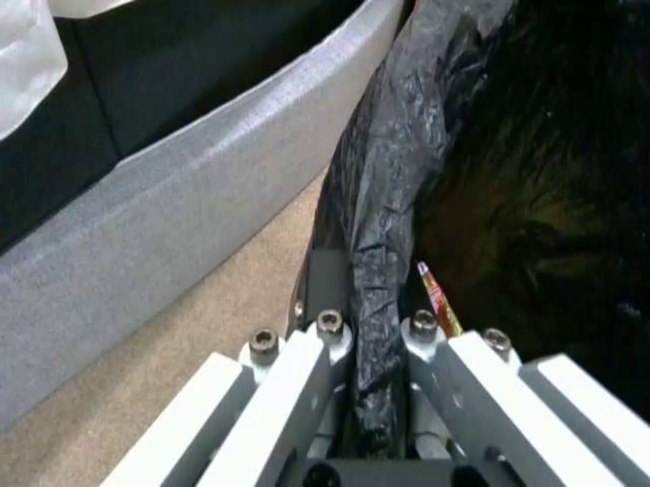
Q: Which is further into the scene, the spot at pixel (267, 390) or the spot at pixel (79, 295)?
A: The spot at pixel (79, 295).
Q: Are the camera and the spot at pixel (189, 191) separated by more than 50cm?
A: Nope.
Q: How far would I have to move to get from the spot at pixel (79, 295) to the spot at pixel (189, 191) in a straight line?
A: 14.5cm.
